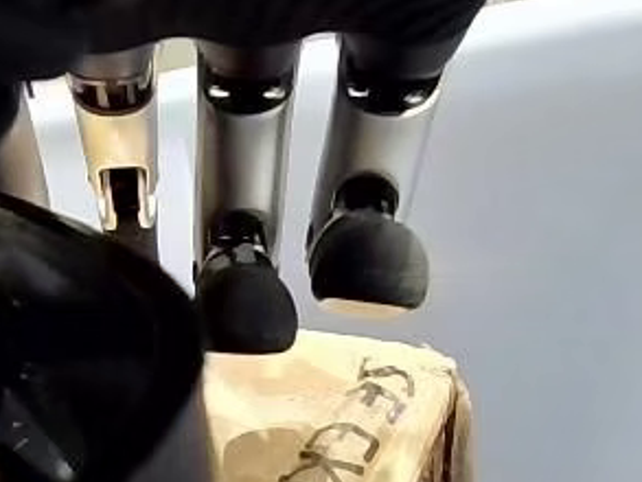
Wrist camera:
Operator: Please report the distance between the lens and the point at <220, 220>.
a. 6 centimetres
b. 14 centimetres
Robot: b
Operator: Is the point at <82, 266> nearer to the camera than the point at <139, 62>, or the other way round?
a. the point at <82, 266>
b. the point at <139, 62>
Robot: a
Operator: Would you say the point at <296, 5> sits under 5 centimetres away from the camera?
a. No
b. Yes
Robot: a
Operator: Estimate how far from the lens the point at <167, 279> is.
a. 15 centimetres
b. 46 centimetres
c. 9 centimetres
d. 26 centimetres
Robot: c
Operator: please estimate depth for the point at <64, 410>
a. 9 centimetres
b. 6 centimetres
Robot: a
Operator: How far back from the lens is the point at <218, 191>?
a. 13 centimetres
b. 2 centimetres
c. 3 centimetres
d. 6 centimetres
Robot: a
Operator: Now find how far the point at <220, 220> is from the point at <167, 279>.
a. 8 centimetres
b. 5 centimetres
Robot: b
